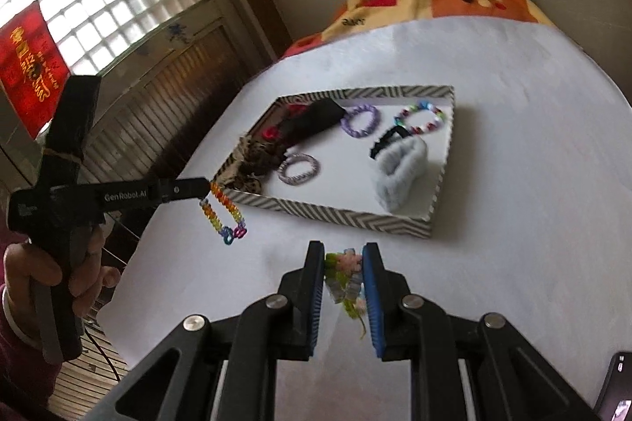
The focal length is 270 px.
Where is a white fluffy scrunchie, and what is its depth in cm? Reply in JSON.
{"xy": [401, 162], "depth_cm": 27.6}
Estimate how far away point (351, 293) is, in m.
0.123
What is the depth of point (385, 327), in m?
0.071
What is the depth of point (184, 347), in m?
0.055
